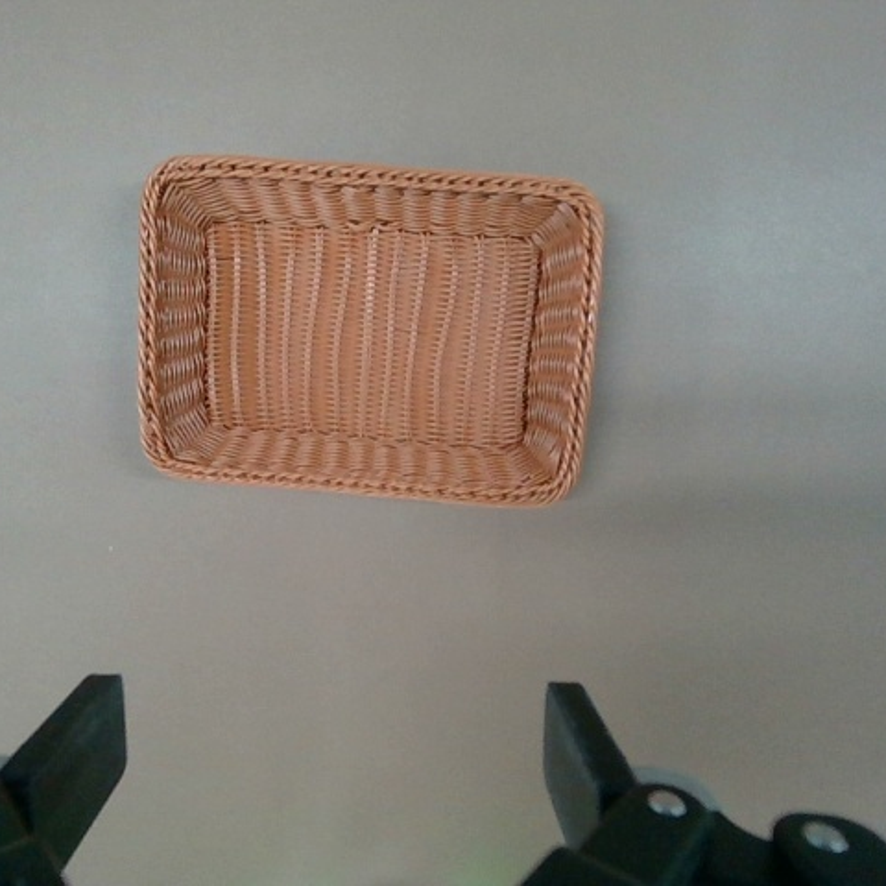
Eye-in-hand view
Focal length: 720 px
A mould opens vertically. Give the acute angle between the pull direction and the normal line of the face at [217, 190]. 65 deg
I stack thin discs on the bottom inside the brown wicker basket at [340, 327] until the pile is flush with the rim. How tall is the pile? 0.057 meters
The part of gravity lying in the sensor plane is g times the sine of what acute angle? 9 deg
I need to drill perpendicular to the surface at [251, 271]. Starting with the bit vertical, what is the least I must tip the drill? 1 deg
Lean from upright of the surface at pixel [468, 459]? 27 deg
